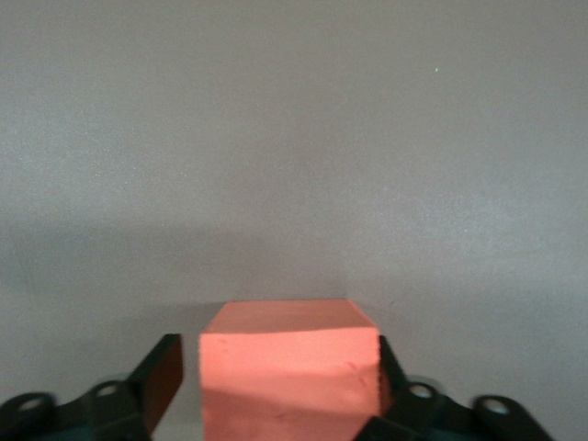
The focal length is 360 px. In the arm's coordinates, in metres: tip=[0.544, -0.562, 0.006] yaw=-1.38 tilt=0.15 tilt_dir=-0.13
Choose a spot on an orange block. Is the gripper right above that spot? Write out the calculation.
Orange block: pixel (288, 376)
Spot straight below the gripper: (274, 359)
Gap right in the image ~ 0.006 m
Gap up in the image ~ 0.011 m (as if seen from straight overhead; perspective puts the point's pixel below the landing spot)
Image right, in the arm's axes = (cos(yaw), sin(yaw)) = (cos(-1.38), sin(-1.38)) = (0.190, -0.982)
Image up, in the arm's axes = (-sin(yaw), cos(yaw)) = (0.982, 0.190)
Move = gap right * image right + gap up * image up = 0.006 * (0.190, -0.982) + 0.011 * (0.982, 0.190) = (0.012, -0.004) m
Goal = tip + move = (0.544, -0.562) + (0.012, -0.004) = (0.556, -0.566) m
Distance to move = sqrt(0.012**2 + (-0.004)**2) = 0.013 m
Lined up (within 0.02 m)? 0.013 < 0.02, so yes
